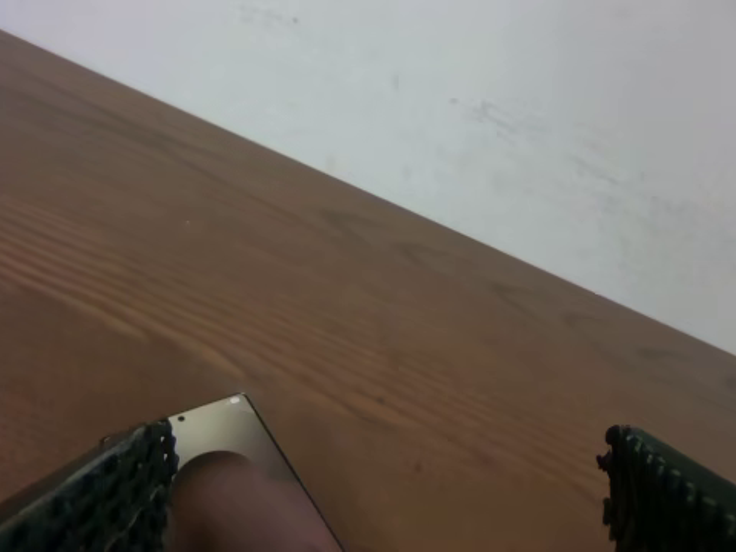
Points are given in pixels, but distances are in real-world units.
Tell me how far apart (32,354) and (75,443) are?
61 mm

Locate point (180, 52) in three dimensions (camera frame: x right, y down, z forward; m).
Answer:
(-0.202, -0.241, 0.550)

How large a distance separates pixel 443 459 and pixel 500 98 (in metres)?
0.392

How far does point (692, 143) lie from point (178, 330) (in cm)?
56.6

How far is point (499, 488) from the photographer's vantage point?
320 millimetres

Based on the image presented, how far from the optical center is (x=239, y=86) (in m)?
0.561

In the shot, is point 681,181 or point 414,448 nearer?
point 414,448

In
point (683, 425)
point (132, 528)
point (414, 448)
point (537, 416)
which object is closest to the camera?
point (132, 528)

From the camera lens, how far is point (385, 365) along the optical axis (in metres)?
0.375

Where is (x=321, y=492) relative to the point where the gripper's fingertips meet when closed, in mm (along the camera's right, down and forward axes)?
(-31, 84, 177)

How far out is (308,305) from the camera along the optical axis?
396mm

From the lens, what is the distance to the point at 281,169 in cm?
57.1

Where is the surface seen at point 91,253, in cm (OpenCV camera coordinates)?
(-18.7, -1.5, 35.1)

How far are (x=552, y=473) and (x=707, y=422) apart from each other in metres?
0.268

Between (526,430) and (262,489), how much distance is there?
21.6 cm

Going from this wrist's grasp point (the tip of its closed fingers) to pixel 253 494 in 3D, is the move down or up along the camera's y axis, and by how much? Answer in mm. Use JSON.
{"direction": "down", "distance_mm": 73}

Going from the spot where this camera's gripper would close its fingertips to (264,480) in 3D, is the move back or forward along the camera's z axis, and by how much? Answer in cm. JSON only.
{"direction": "forward", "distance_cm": 15.9}

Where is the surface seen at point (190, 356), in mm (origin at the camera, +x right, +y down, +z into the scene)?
(-108, 49, 313)

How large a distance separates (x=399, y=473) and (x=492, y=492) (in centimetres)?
6.6

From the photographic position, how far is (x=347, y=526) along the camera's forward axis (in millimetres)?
261

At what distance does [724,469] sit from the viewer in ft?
1.441

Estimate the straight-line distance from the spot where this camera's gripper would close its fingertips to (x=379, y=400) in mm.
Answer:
253

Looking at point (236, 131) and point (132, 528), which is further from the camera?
point (236, 131)

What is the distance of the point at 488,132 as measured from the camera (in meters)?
0.556

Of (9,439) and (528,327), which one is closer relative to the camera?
(9,439)

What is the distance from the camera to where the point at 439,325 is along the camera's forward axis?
17.54 inches

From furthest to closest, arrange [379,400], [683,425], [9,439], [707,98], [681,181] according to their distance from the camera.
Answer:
[681,181]
[707,98]
[683,425]
[379,400]
[9,439]
